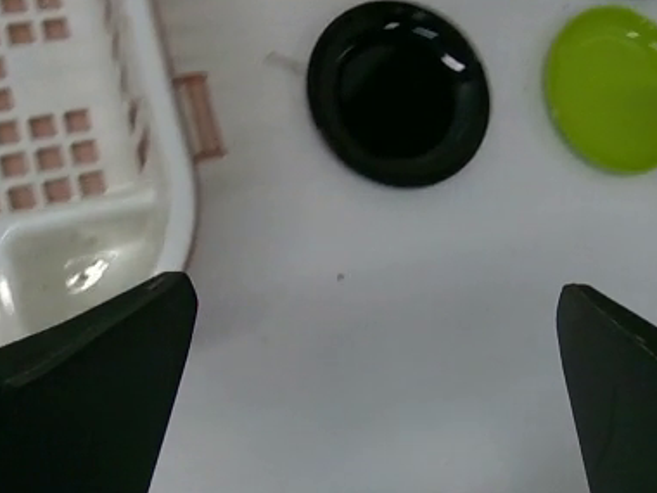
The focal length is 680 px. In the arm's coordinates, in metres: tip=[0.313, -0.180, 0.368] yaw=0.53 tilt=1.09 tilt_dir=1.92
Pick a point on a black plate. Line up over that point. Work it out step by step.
Black plate: at (396, 83)
Where the gripper would land: (229, 321)
Offset right in the picture ~ 0.117 m
Offset up in the picture ~ 0.185 m
Picture right, in the arm's axes = (cos(yaw), sin(yaw)) = (cos(0.53), sin(0.53)) = (0.863, 0.506)
Picture up, in the arm's axes = (-sin(yaw), cos(yaw)) = (-0.506, 0.863)
Move = offset right * picture right + offset up * picture up = 0.117 * (0.863, 0.506) + 0.185 * (-0.506, 0.863) = (0.007, 0.219) m
Goal = tip + move = (0.313, -0.180) + (0.007, 0.219) = (0.320, 0.039) m
Length of the move = sqrt(0.007**2 + 0.219**2) = 0.219 m
Lined up before moving (within 0.02 m)? 0.219 >= 0.02, so no
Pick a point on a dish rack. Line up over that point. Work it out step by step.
Dish rack: at (21, 187)
Where the gripper would land: (229, 321)
Offset right in the picture ~ -0.140 m
Offset up in the picture ~ 0.084 m
Picture right, in the arm's axes = (cos(yaw), sin(yaw)) = (cos(0.53), sin(0.53)) = (0.863, 0.506)
Picture up, in the arm's axes = (-sin(yaw), cos(yaw)) = (-0.506, 0.863)
Move = offset right * picture right + offset up * picture up = -0.140 * (0.863, 0.506) + 0.084 * (-0.506, 0.863) = (-0.163, 0.002) m
Goal = tip + move = (0.313, -0.180) + (-0.163, 0.002) = (0.150, -0.178) m
Length of the move = sqrt((-0.163)**2 + 0.002**2) = 0.163 m
Lined up before moving (within 0.02 m)? 0.163 >= 0.02, so no
